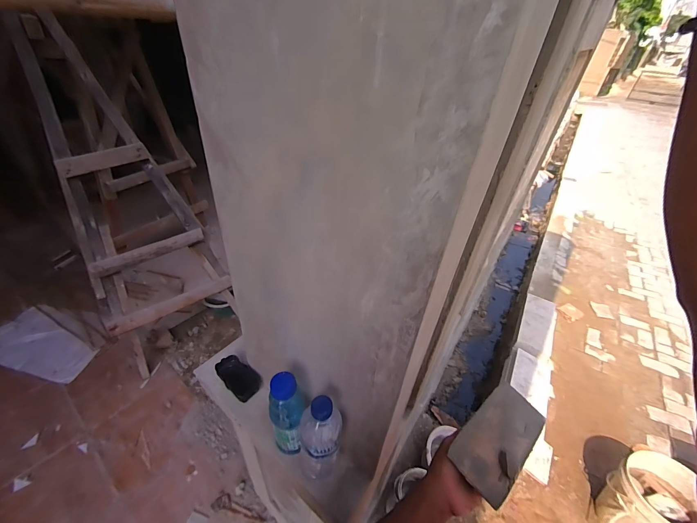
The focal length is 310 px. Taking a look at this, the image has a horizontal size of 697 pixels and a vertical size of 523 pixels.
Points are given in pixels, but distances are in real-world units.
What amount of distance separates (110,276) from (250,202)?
108.9cm

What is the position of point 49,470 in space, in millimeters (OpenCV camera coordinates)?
(-1079, 752, 1107)

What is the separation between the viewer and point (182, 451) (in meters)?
1.213

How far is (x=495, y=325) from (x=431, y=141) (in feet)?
8.119

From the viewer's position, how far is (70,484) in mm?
1081

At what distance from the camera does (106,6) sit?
39.83 inches

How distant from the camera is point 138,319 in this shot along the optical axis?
1.228m

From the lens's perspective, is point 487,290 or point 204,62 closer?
point 204,62

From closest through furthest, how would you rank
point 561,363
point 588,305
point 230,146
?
point 230,146 < point 561,363 < point 588,305

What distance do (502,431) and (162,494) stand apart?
1261 mm

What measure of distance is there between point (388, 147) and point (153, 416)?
1545 mm

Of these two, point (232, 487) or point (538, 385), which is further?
point (538, 385)

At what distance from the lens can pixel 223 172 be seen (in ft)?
1.337

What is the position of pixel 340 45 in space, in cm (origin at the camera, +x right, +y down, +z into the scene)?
(-0.6, -16.4, 23.2)

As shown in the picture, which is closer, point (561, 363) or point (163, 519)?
point (163, 519)

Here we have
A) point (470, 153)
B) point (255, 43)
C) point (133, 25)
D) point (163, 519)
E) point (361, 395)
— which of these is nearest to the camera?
point (470, 153)

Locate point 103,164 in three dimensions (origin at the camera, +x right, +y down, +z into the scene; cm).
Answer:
(-82.6, -32.8, 103.5)

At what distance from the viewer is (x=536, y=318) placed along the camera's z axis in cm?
193.1

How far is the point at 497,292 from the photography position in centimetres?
267.5

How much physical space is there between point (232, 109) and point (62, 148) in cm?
107.4

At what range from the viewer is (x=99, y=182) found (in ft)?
4.864

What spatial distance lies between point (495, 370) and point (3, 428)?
245.9 centimetres

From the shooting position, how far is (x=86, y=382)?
1348 mm
